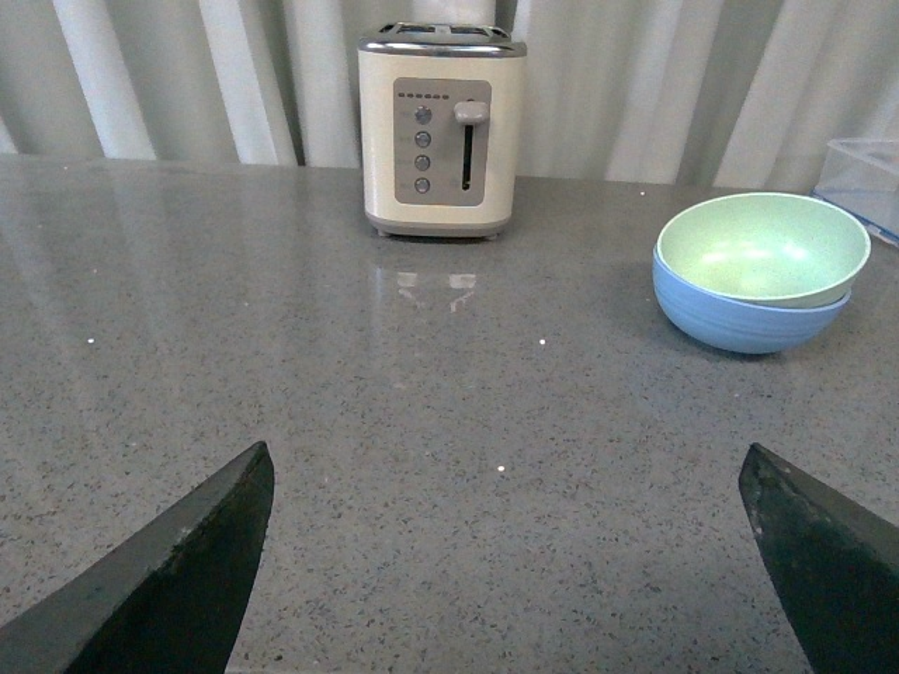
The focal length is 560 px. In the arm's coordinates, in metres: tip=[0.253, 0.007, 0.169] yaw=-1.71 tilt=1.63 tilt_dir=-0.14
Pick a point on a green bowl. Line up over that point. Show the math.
Green bowl: pixel (769, 249)
Where the gripper would land: below the picture
Offset right in the picture: about 0.247 m
Offset up in the picture: about 0.347 m
Picture right, in the arm's axes = (cos(yaw), sin(yaw)) = (cos(-1.71), sin(-1.71)) = (-0.139, -0.990)
Picture up, in the arm's axes = (-sin(yaw), cos(yaw)) = (0.990, -0.139)
Move = offset right * picture right + offset up * picture up = 0.247 * (-0.139, -0.990) + 0.347 * (0.990, -0.139) = (0.309, -0.293) m
Target = tip + move = (0.253, 0.007) + (0.309, -0.293) = (0.562, -0.286) m
Distance to move = sqrt(0.309^2 + (-0.293)^2) = 0.426 m
Lined up already (within 0.02 m)? 0.426 >= 0.02, so no
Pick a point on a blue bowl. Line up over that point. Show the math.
Blue bowl: pixel (728, 323)
Where the gripper would land: below the picture
Offset right in the picture: about 0.178 m
Offset up in the picture: about 0.254 m
Picture right, in the arm's axes = (cos(yaw), sin(yaw)) = (cos(-1.71), sin(-1.71)) = (-0.139, -0.990)
Picture up, in the arm's axes = (-sin(yaw), cos(yaw)) = (0.990, -0.139)
Move = offset right * picture right + offset up * picture up = 0.178 * (-0.139, -0.990) + 0.254 * (0.990, -0.139) = (0.227, -0.212) m
Target = tip + move = (0.253, 0.007) + (0.227, -0.212) = (0.480, -0.205) m
Distance to move = sqrt(0.227^2 + (-0.212)^2) = 0.311 m
Lined up already (within 0.02 m)? 0.311 >= 0.02, so no
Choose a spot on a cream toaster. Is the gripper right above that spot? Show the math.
Cream toaster: pixel (441, 84)
Where the gripper would land: below the picture
Offset right in the picture: about -0.015 m
Offset up in the picture: about 0.441 m
Picture right, in the arm's axes = (cos(yaw), sin(yaw)) = (cos(-1.71), sin(-1.71)) = (-0.139, -0.990)
Picture up, in the arm's axes = (-sin(yaw), cos(yaw)) = (0.990, -0.139)
Move = offset right * picture right + offset up * picture up = -0.015 * (-0.139, -0.990) + 0.441 * (0.990, -0.139) = (0.439, -0.046) m
Target = tip + move = (0.253, 0.007) + (0.439, -0.046) = (0.692, -0.039) m
Distance to move = sqrt(0.439^2 + (-0.046)^2) = 0.441 m
Lined up (within 0.02 m)? 0.441 >= 0.02, so no
